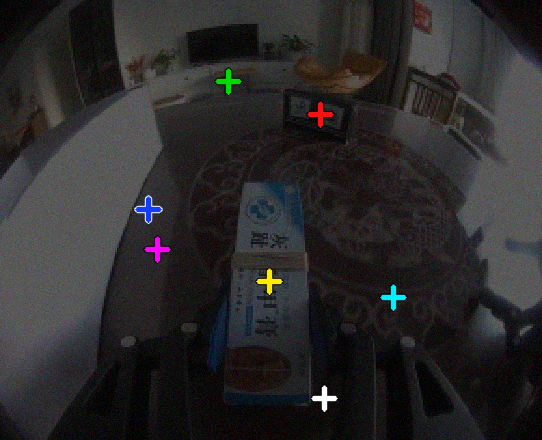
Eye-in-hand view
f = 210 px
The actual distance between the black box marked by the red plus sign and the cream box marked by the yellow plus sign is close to 24.3 cm.
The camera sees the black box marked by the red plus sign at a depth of 24.3 cm.
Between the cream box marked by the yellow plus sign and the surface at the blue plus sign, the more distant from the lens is the surface at the blue plus sign.
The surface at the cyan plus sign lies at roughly 12.5 cm from the camera.
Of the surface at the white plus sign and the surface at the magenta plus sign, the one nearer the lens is the surface at the white plus sign.
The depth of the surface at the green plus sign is 194.2 cm.
